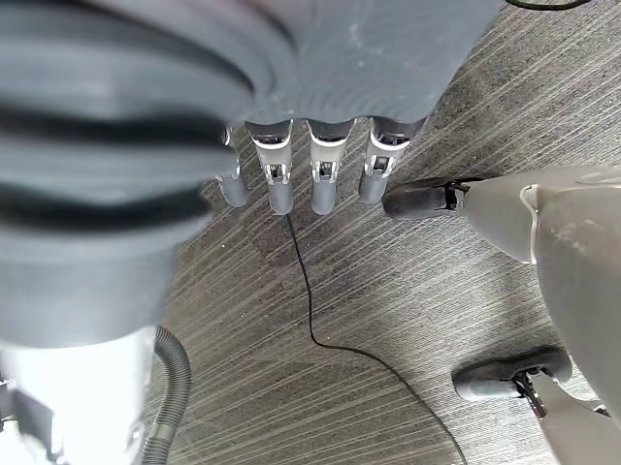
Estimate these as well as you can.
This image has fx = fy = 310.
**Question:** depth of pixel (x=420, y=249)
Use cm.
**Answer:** About 55.5 cm.

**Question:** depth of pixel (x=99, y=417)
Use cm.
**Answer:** About 6.9 cm.

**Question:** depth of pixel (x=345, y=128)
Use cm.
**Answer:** About 13.7 cm.

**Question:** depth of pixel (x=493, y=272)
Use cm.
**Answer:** About 52.6 cm.

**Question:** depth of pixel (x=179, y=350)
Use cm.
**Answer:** About 52.3 cm.

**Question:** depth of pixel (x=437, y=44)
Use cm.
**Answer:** About 6.7 cm.

